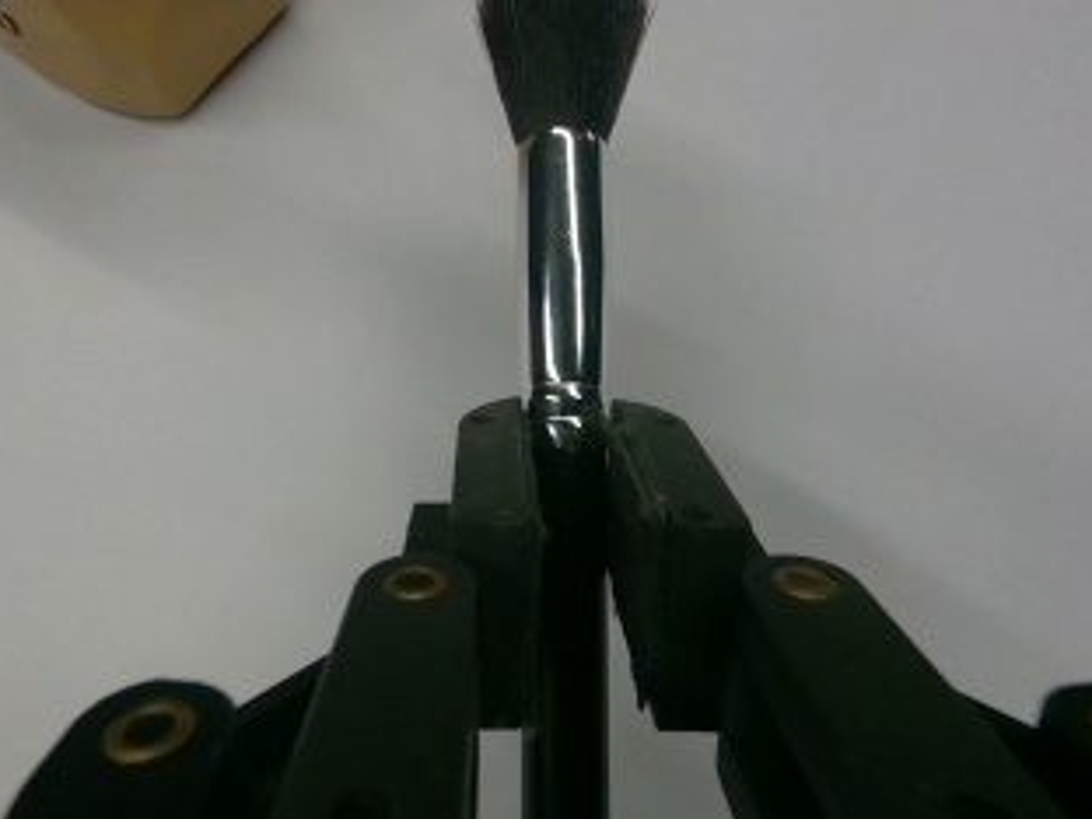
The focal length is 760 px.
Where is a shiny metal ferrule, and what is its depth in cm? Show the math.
Location: (561, 148)
Endpoints: (561, 127), (561, 418)
Span in the image = 418 - 127 = 291 px
True span ≈ 3.4 cm
Distance = focal length · true span / span in the image = 760 · 3.4 / 291 = 8.9 cm
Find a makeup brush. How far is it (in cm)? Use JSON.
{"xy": [561, 43], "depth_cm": 8.7}
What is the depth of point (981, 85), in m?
0.182
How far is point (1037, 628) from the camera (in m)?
0.143
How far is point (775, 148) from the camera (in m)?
0.177
